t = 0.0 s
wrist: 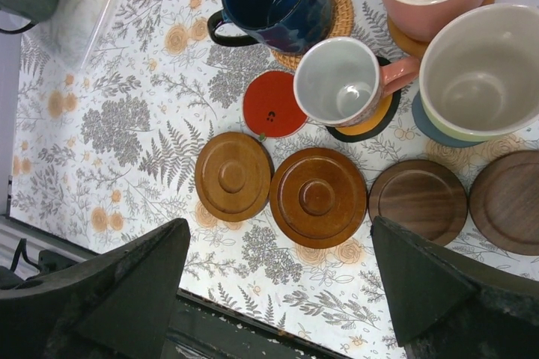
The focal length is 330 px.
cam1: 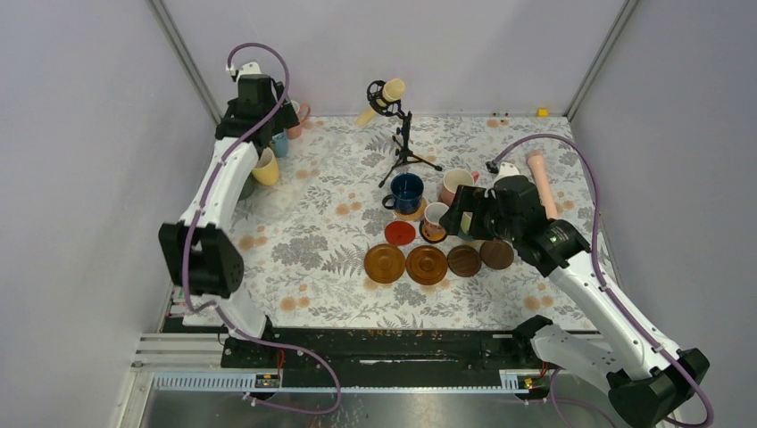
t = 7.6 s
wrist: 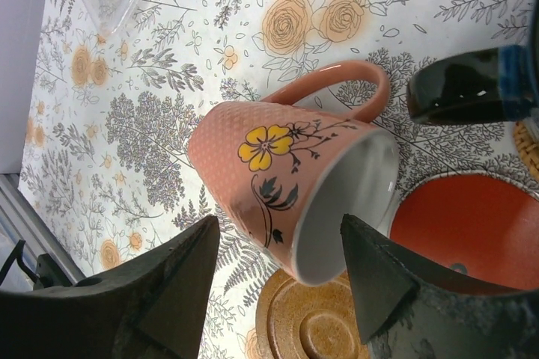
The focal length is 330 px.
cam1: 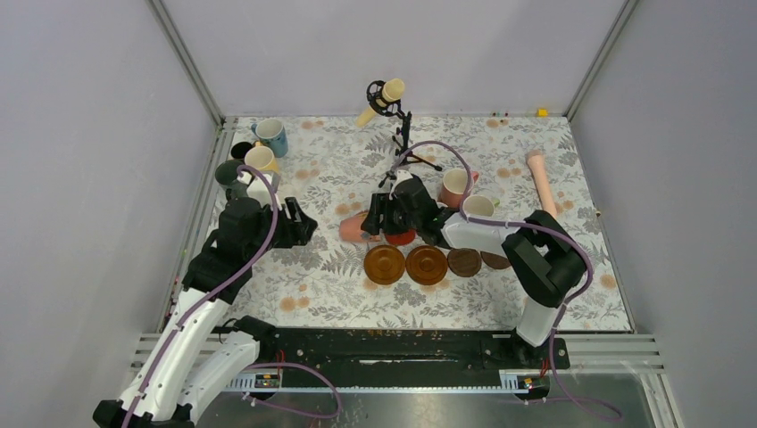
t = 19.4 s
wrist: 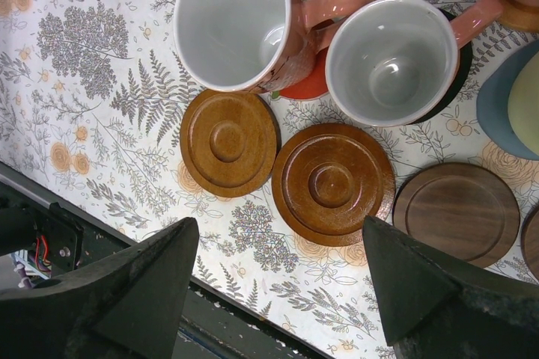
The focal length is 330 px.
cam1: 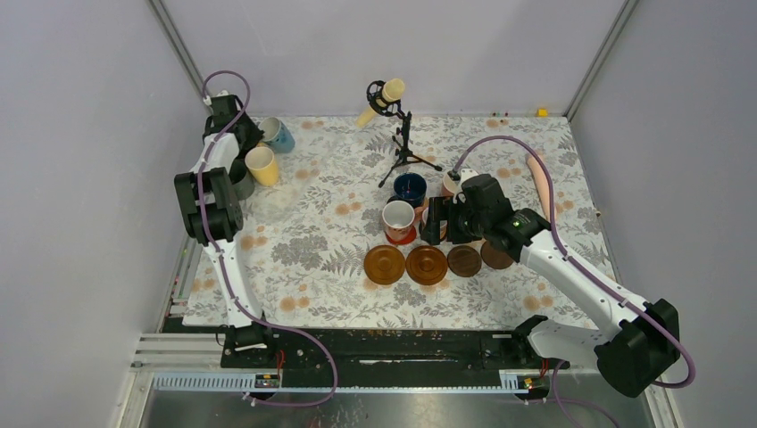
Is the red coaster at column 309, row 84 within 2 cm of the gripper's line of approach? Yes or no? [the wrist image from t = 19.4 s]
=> No.
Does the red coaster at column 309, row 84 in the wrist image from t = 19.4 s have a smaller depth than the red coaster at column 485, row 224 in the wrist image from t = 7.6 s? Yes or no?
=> No.
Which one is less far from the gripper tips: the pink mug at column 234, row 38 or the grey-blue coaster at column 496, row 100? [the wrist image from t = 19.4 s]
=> The pink mug.
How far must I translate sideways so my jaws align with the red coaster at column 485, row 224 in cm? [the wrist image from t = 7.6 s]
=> 10 cm right.
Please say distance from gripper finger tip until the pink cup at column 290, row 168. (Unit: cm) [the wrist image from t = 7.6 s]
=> About 3 cm.
